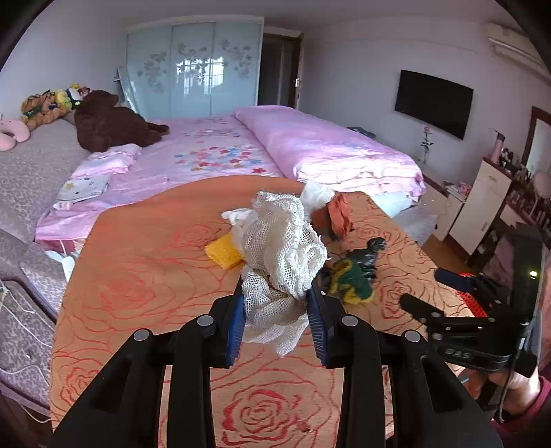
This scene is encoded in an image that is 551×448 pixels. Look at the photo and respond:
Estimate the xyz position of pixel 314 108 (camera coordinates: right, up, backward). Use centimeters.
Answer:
(70.6, 220.0, -335.2)

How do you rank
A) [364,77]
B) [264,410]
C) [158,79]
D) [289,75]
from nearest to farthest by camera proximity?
[264,410] → [364,77] → [158,79] → [289,75]

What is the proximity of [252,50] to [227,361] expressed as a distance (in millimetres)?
3868

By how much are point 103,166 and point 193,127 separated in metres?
0.966

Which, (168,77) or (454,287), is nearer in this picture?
(454,287)

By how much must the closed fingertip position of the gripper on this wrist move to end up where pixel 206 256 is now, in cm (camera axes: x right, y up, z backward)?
(-9.3, -0.1, -14.6)

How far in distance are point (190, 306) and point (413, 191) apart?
122.2 centimetres

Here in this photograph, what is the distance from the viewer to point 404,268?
298 mm

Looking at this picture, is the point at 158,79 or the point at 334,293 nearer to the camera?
the point at 334,293

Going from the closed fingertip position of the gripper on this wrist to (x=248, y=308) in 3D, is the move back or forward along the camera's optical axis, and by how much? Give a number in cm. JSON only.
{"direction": "back", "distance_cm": 3.4}

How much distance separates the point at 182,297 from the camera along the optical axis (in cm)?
22.1

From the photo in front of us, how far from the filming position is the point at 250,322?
0.326ft

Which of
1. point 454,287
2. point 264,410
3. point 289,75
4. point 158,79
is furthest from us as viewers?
point 289,75

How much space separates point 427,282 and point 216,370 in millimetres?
327

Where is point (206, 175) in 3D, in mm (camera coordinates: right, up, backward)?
(-273, 217, -795)

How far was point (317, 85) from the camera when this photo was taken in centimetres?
309.3

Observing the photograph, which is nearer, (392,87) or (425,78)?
(425,78)

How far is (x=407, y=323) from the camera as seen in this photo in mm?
218

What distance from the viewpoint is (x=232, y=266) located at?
0.871ft

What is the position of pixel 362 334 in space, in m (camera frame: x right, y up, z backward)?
(0.031, -0.037, -0.065)

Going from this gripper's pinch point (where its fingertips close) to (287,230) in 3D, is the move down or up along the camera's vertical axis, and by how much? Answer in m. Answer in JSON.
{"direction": "up", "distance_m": 0.035}

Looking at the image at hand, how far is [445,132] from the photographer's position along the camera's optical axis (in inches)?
53.51

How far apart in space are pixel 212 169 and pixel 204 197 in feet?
1.636

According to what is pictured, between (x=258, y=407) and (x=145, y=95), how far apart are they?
3.792 meters

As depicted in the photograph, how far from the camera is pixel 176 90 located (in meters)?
2.565

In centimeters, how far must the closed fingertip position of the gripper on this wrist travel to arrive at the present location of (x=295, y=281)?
4.0

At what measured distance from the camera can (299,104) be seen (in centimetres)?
370.4
